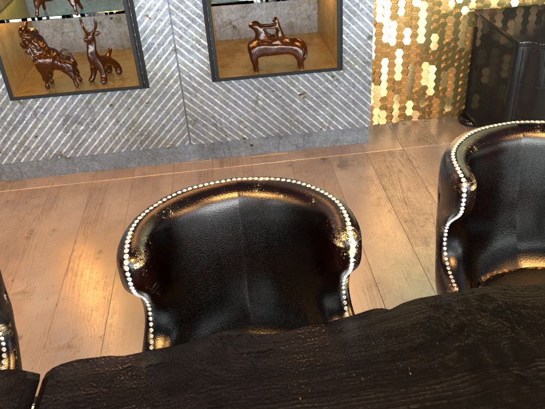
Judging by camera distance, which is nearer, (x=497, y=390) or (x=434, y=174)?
(x=497, y=390)

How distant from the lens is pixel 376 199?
3.16 m

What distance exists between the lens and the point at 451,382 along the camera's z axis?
1.05m

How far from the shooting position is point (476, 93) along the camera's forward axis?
361 centimetres

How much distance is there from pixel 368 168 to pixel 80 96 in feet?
5.55

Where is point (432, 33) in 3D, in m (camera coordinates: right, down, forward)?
(1.00, -1.06, 3.57)

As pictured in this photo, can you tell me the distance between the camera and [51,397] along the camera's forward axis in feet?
3.58

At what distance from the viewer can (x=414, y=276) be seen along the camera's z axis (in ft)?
8.64

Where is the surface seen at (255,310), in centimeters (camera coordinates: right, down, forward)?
(-4, 25, 141)

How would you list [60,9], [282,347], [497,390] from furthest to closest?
[60,9], [282,347], [497,390]

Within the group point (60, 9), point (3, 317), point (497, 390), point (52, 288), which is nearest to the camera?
point (497, 390)

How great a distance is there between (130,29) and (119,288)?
4.38 ft

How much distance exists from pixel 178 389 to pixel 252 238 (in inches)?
15.2

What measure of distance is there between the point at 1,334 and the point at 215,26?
2.83m

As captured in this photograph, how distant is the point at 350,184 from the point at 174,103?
1.11 metres

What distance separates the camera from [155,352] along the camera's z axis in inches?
45.7

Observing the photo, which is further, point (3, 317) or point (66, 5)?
point (66, 5)

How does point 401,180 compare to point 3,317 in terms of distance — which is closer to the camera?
point 3,317

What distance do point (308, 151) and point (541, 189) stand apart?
221 centimetres

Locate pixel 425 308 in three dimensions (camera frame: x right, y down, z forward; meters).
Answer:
(0.32, 0.21, 1.20)

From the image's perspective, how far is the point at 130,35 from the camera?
3.06m

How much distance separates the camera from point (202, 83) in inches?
131

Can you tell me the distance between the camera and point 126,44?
3740 millimetres
